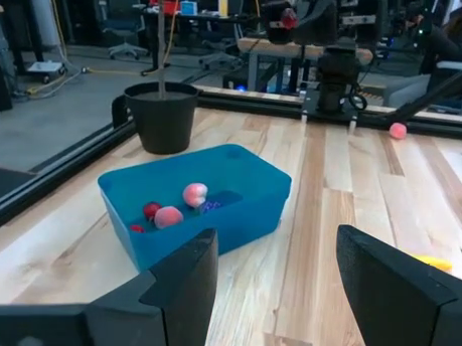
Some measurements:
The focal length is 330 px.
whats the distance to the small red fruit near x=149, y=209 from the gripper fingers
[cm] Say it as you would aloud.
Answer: thirty-one centimetres
